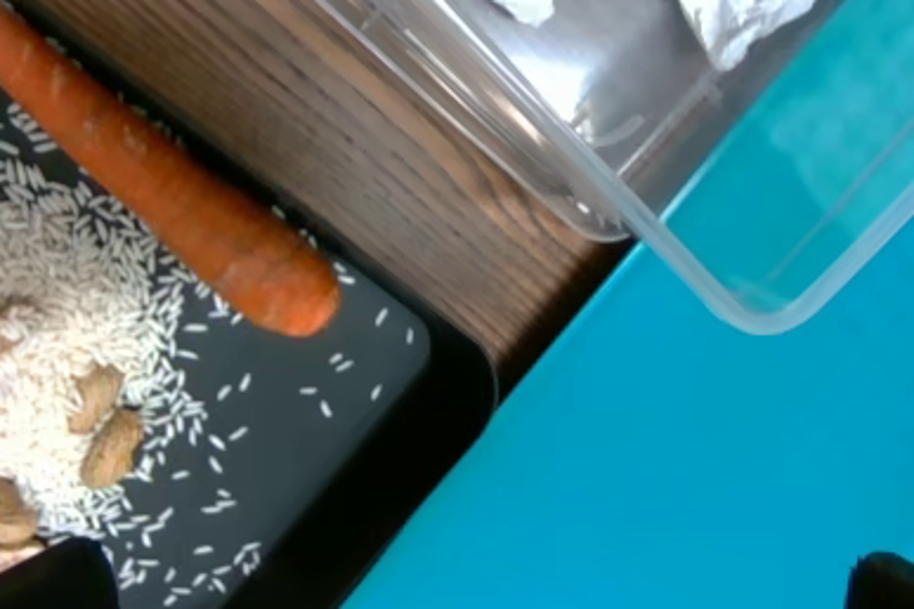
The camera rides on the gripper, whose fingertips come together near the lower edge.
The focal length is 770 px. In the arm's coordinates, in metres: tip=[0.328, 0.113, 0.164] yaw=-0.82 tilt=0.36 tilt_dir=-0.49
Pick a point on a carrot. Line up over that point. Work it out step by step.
Carrot: pixel (230, 239)
Spot straight below the gripper: (313, 267)
Offset right in the picture ≈ -0.022 m
Offset up in the picture ≈ 0.010 m
Picture right, in the arm's axes = (cos(yaw), sin(yaw)) = (cos(-0.82), sin(-0.82)) = (0.682, -0.731)
Picture up, in the arm's axes = (-sin(yaw), cos(yaw)) = (0.731, 0.682)
Move = offset right × picture right + offset up × picture up = -0.022 × (0.682, -0.731) + 0.010 × (0.731, 0.682) = (-0.008, 0.023) m
Goal = tip + move = (0.328, 0.113) + (-0.008, 0.023) = (0.320, 0.136) m
Length of the move = √((-0.008)² + 0.023²) = 0.024 m
Lined up to begin with (within 0.02 m)? 0.024 ≥ 0.02, so no
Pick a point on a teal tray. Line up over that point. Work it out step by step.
Teal tray: pixel (603, 591)
Spot straight below the gripper: (313, 267)
Offset right in the picture ≈ 0.121 m
Offset up in the picture ≈ -0.169 m
Picture right, in the arm's axes = (cos(yaw), sin(yaw)) = (cos(-0.82), sin(-0.82)) = (0.682, -0.731)
Picture up, in the arm's axes = (-sin(yaw), cos(yaw)) = (0.731, 0.682)
Move = offset right × picture right + offset up × picture up = 0.121 × (0.682, -0.731) + (-0.169) × (0.731, 0.682) = (-0.041, -0.204) m
Goal = tip + move = (0.328, 0.113) + (-0.041, -0.204) = (0.287, -0.091) m
Length of the move = √((-0.041)² + (-0.204)²) = 0.208 m
Lined up to begin with (within 0.02 m)? 0.208 ≥ 0.02, so no
